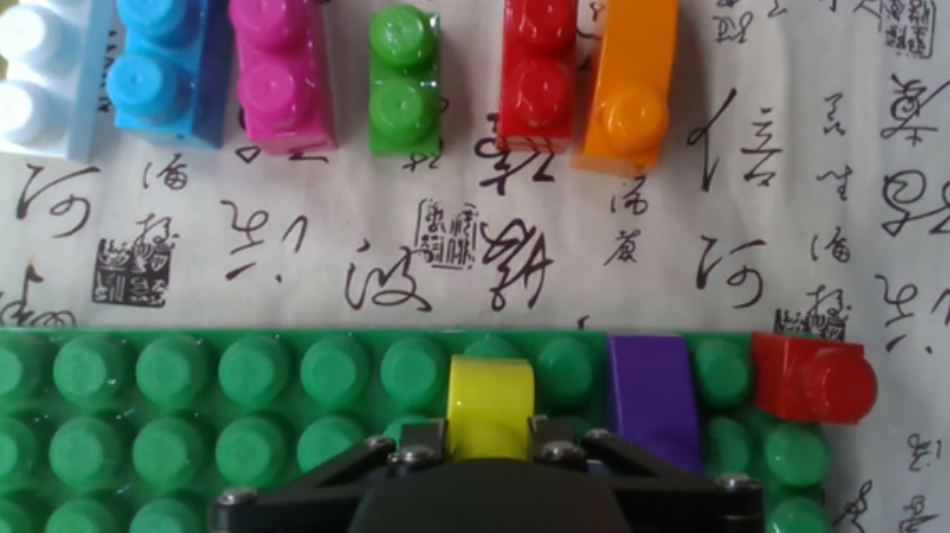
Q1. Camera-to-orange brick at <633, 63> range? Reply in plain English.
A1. It's about 0.322 m away.

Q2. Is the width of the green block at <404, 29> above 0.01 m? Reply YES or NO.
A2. YES

